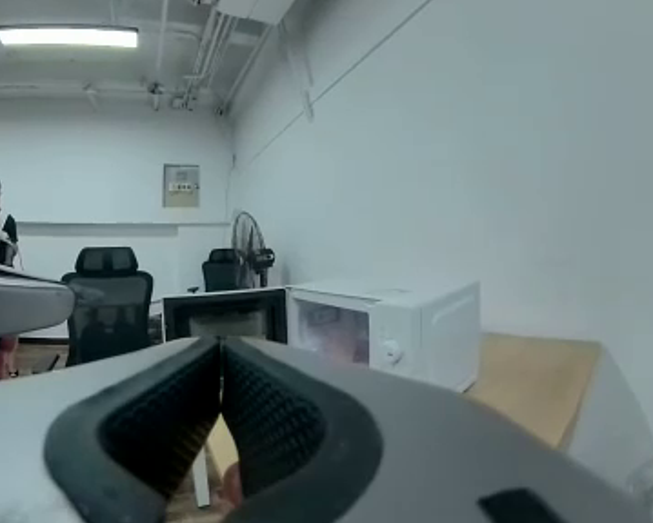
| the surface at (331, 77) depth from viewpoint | 62 inches |
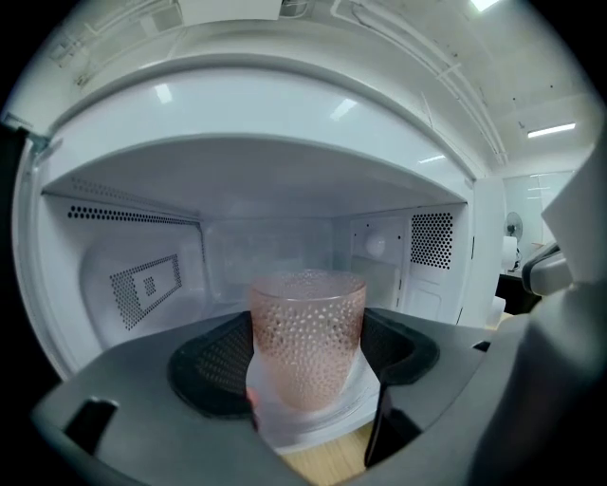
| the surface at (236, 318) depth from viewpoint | 3 inches |
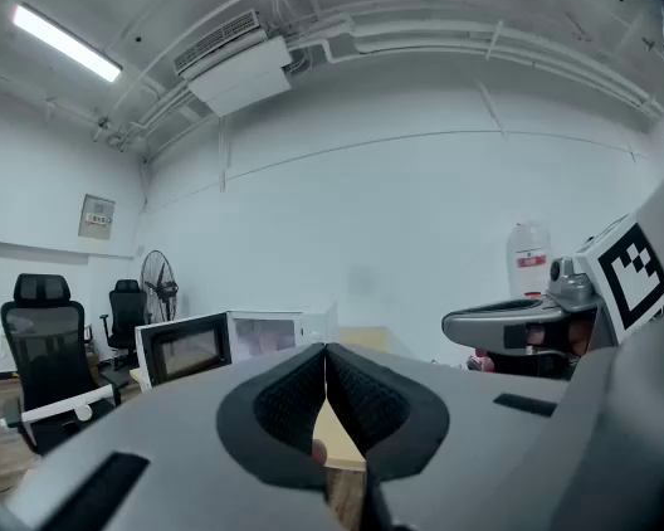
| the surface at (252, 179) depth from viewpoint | 61 inches |
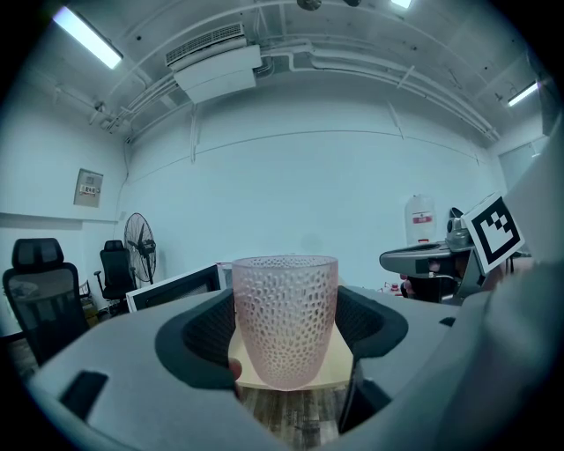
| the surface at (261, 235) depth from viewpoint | 49 inches |
